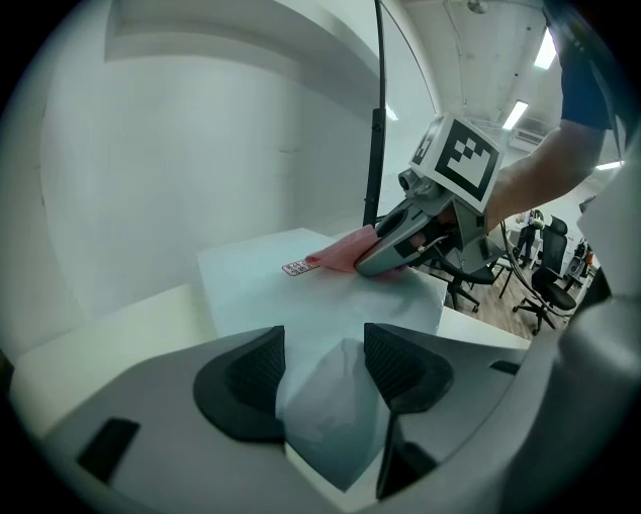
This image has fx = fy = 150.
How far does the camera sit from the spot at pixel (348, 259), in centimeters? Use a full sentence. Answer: In camera coordinates, the spot at pixel (348, 259) has a depth of 18.5 centimeters.
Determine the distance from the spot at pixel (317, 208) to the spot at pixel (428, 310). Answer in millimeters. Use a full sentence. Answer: A string stretched from the spot at pixel (317, 208) to the spot at pixel (428, 310) would measure 617 millimeters.
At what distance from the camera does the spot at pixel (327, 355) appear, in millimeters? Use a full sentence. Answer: The distance from the camera to the spot at pixel (327, 355) is 93 millimeters.
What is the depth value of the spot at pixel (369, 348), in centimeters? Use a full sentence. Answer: The estimated depth of the spot at pixel (369, 348) from the camera is 8.5 centimeters.
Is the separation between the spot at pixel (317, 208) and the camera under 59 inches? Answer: Yep.
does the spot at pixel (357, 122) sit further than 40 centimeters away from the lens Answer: Yep.
